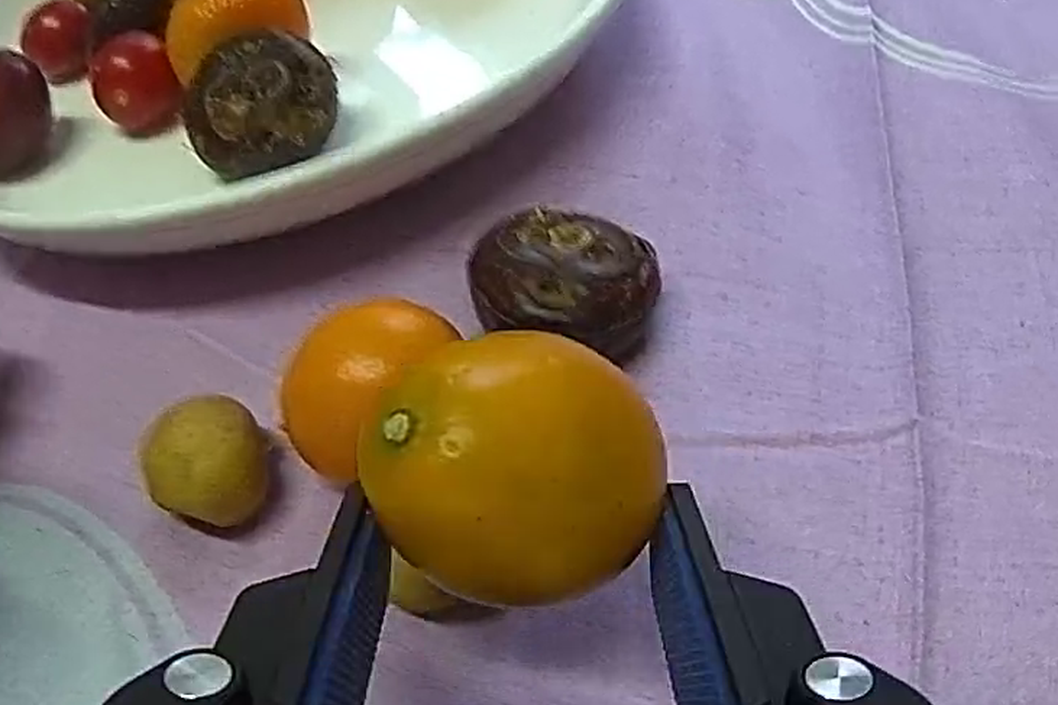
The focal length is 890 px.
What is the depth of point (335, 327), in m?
0.169
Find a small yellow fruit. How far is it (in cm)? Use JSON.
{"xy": [207, 445], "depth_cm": 16.6}
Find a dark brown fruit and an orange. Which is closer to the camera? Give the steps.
Dark brown fruit: at (576, 274), depth ~ 18.8 cm
Orange: at (513, 463), depth ~ 10.5 cm
Comparison: 10.5 < 18.8
Answer: orange
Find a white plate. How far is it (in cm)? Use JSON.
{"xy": [440, 58], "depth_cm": 27.6}
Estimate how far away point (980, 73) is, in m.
0.245
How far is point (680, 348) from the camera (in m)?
0.194
